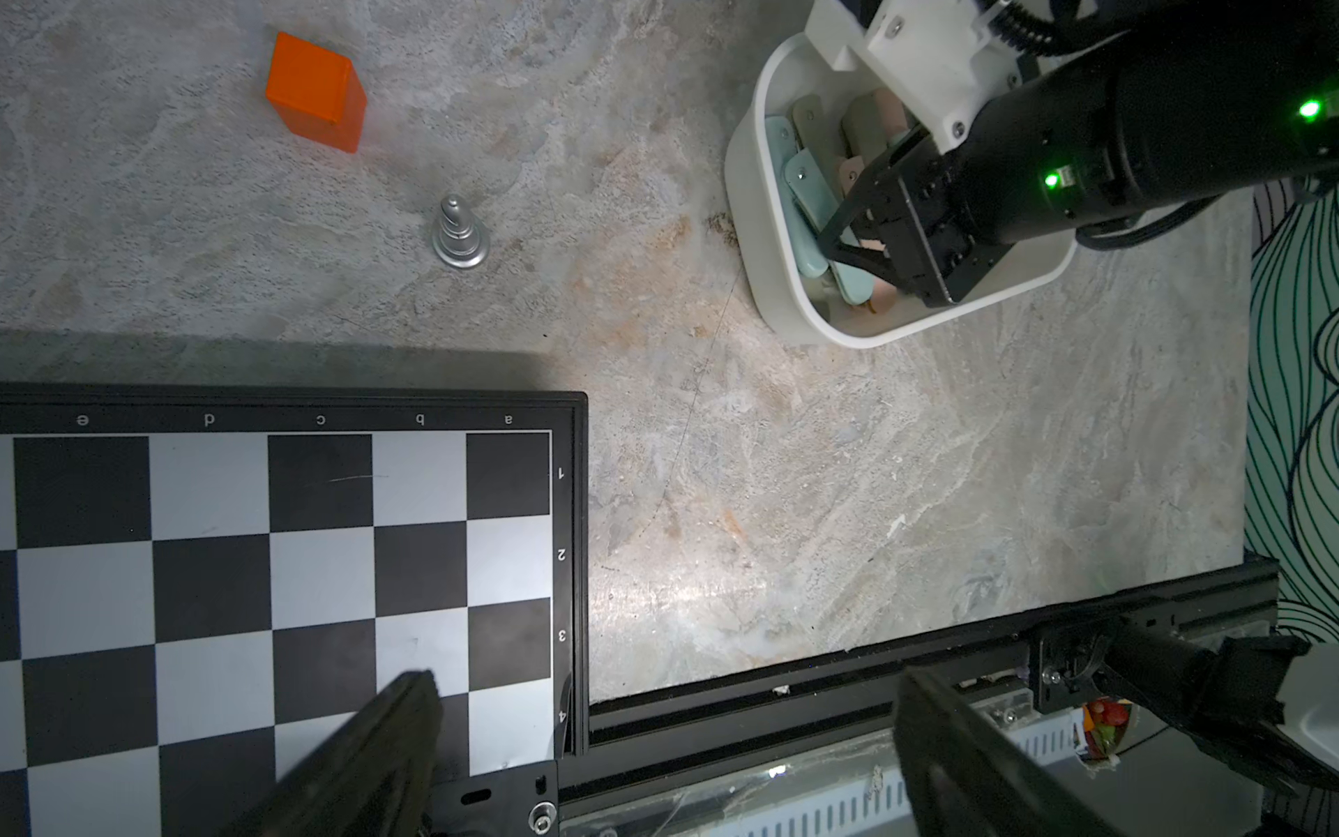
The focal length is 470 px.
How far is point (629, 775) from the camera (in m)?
0.297
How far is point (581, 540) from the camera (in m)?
0.241
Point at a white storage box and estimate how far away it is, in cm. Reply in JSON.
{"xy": [1043, 266], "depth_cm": 32.1}
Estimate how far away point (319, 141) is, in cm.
23.3
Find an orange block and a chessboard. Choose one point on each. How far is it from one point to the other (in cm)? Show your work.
Orange block: pixel (314, 91), depth ≈ 20.8 cm
Chessboard: pixel (258, 550), depth ≈ 19.8 cm
Gap across the image ≈ 18.9 cm
Depth gap = 20.8 - 19.8 = 1.0 cm
Straight-line distance = √(gap across the image² + depth gap²) = √(18.9² + 1.0²) = 18.9 cm
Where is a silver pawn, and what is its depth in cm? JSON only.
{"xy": [457, 234], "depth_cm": 22.4}
